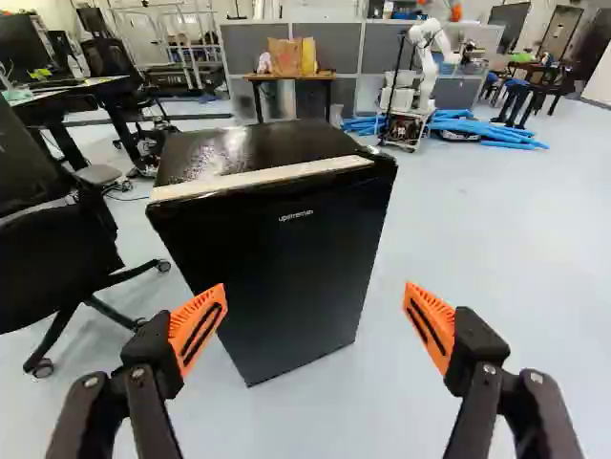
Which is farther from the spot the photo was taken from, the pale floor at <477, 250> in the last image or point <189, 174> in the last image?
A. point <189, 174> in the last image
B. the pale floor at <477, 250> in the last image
B
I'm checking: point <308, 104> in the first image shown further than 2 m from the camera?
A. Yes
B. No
A
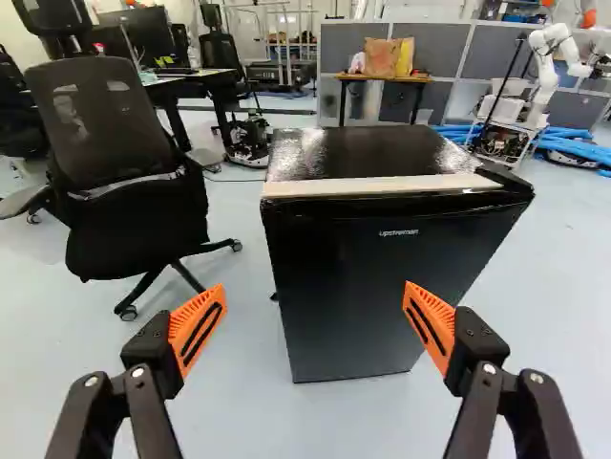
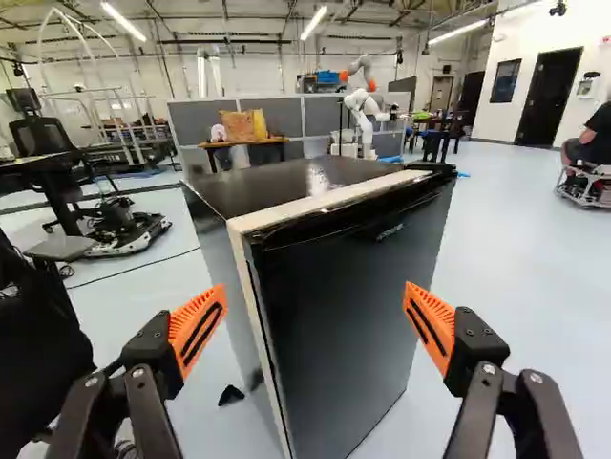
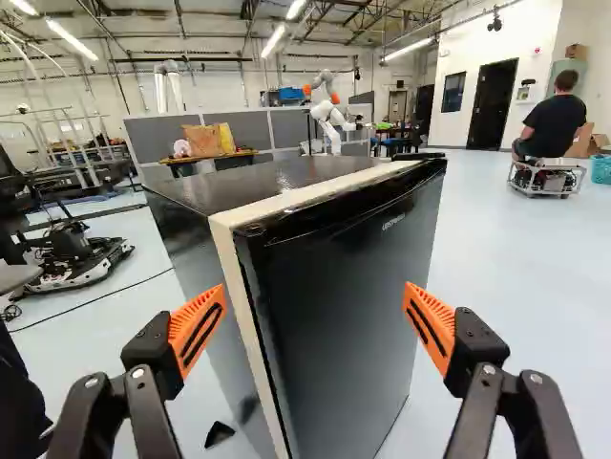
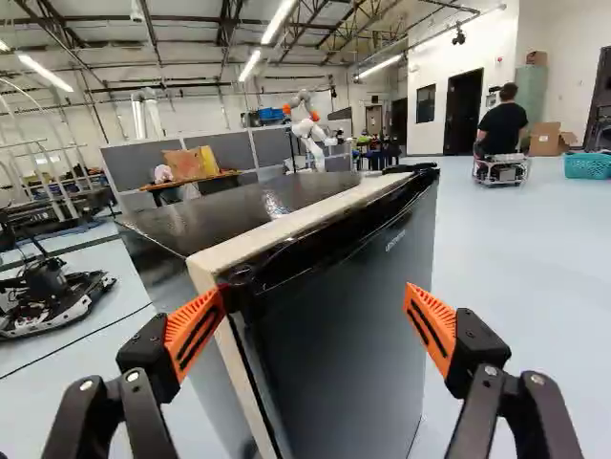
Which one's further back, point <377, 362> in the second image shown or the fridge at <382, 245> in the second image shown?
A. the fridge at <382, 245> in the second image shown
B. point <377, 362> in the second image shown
B
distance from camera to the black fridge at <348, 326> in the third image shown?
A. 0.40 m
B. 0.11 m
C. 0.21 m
A
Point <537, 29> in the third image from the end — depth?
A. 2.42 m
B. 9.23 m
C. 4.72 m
C
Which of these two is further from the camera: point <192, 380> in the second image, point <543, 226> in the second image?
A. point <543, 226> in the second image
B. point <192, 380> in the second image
A
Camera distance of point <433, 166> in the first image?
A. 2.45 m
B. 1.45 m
A
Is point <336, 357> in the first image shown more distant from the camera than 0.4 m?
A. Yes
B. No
A
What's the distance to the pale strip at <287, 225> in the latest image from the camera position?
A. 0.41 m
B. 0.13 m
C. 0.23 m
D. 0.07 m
C
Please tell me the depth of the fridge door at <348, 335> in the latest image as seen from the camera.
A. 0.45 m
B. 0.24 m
B
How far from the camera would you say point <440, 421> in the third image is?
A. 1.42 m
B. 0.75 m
B
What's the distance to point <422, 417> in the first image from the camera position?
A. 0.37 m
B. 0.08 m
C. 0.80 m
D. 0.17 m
C
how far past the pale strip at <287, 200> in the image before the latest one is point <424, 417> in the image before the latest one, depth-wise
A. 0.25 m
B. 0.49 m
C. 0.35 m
B
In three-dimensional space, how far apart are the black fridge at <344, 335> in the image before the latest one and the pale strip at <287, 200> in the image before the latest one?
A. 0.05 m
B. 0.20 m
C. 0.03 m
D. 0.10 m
B
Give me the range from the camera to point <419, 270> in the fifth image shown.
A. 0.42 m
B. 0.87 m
A
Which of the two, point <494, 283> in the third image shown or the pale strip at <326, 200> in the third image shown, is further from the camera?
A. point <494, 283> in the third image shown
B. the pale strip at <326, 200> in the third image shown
A
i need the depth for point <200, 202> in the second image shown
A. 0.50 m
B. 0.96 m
B
